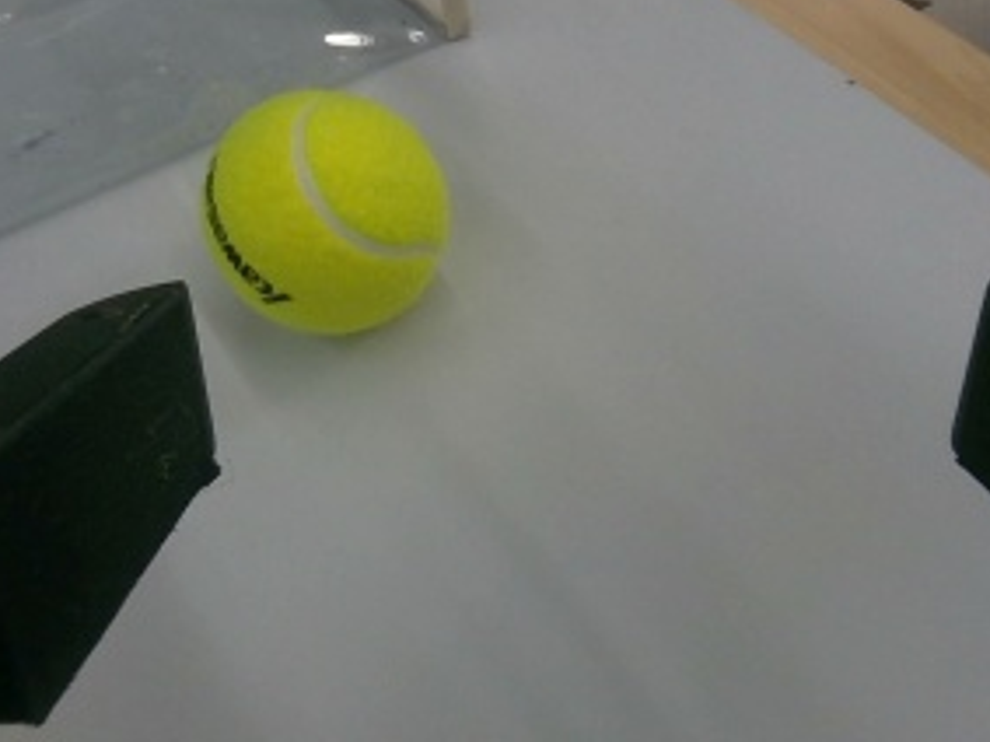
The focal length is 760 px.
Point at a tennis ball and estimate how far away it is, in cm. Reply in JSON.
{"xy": [323, 190], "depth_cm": 18.4}
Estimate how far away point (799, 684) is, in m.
0.185
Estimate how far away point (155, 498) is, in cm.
7.7
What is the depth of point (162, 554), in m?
0.193
